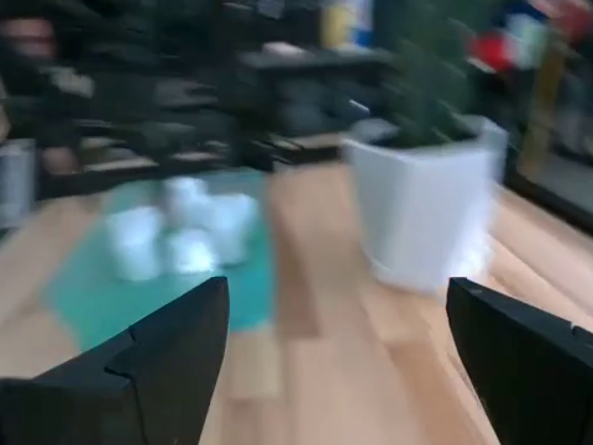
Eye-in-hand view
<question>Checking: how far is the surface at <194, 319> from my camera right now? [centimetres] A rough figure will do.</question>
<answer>8 cm</answer>
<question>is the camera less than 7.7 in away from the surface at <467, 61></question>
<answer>No</answer>
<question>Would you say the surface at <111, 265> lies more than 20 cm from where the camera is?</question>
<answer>Yes</answer>
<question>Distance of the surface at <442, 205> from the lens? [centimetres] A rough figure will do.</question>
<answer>34 cm</answer>
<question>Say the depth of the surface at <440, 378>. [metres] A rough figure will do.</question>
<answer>0.29 m</answer>
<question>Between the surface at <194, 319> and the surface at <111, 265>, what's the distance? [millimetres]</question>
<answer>449 mm</answer>
